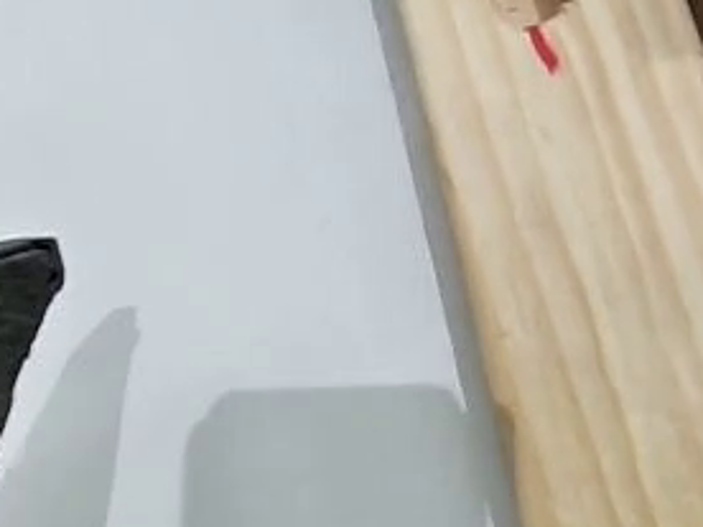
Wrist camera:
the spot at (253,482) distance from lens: 12.0cm
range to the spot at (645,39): 10.1cm
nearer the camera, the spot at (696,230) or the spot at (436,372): The spot at (696,230)
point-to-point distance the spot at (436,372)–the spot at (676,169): 4.6cm
